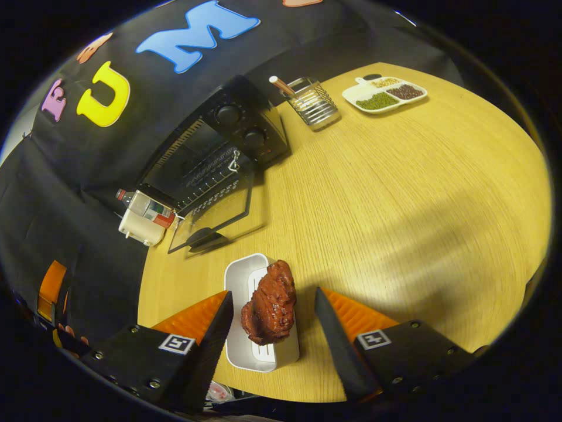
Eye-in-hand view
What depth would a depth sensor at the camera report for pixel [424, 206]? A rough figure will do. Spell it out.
fifteen centimetres
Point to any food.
[270, 302]
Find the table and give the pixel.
[420, 176]
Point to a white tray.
[244, 281]
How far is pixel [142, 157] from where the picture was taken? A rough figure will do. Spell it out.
sixty-six centimetres
